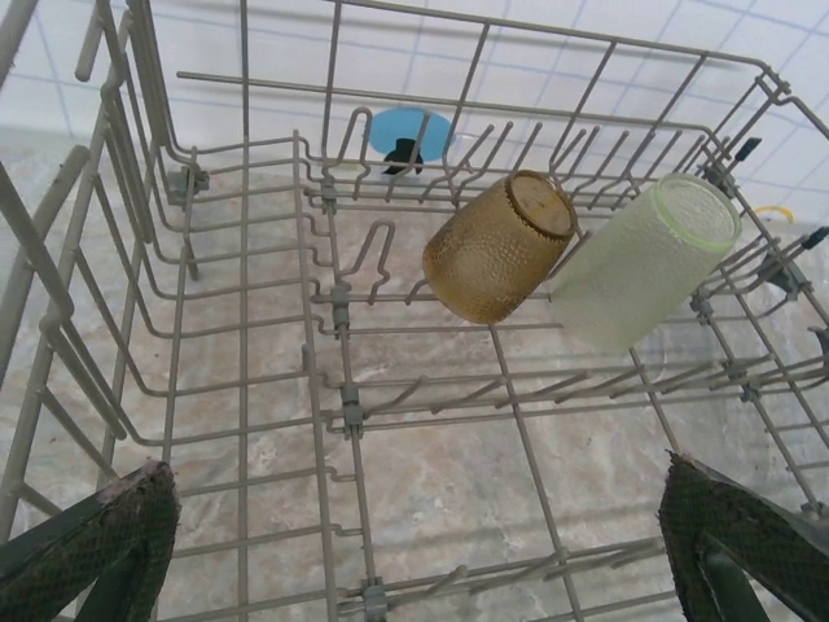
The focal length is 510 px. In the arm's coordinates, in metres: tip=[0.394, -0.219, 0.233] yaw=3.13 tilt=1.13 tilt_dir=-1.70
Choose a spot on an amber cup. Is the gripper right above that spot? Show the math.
Amber cup: pixel (499, 248)
Going straight down, the gripper lands at: (325, 611)
Gap right in the picture ≈ 0.069 m
Gap up in the picture ≈ 0.161 m
Picture right, in the arm's axes = (cos(yaw), sin(yaw)) = (cos(3.13), sin(3.13)) = (-1.000, 0.012)
Picture up, in the arm's axes = (-sin(yaw), cos(yaw)) = (-0.012, -1.000)
Move = gap right × picture right + gap up × picture up = 0.069 × (-1.000, 0.012) + 0.161 × (-0.012, -1.000) = (-0.071, -0.160) m
Target = tip + move = (0.394, -0.219) + (-0.071, -0.160) = (0.323, -0.379) m
Distance to move = √((-0.071)² + (-0.160)²) = 0.175 m
Lined up (within 0.02 m)? 0.175 ≥ 0.02, so no
